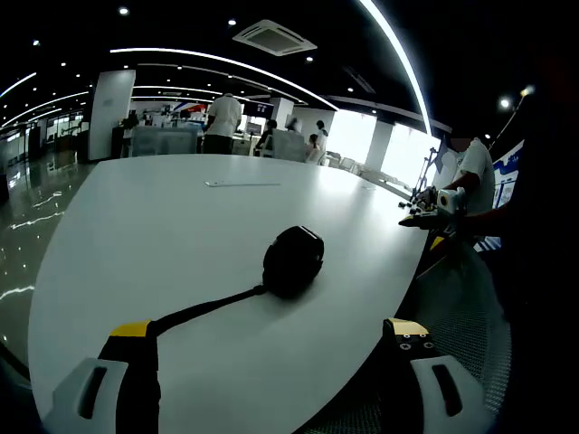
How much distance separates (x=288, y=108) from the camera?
6.171 meters

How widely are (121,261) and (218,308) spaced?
0.174 m

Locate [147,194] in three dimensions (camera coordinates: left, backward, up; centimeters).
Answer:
(34.7, -41.3, 9.1)

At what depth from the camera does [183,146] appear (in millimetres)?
1124

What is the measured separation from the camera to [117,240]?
249 millimetres

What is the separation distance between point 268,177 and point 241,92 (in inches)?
285.65

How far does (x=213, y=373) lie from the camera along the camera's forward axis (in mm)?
138

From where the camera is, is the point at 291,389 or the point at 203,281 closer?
the point at 291,389

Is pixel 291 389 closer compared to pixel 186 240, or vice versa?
pixel 291 389

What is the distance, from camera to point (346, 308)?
9.75 inches

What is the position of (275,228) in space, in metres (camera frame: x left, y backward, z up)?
(0.010, -0.404, 0.002)

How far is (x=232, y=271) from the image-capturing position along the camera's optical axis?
0.269m

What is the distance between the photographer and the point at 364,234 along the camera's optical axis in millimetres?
477

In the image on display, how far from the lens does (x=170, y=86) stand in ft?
14.329

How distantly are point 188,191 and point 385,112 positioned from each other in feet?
21.127

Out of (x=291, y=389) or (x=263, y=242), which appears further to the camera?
(x=263, y=242)

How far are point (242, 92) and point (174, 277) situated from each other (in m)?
7.785
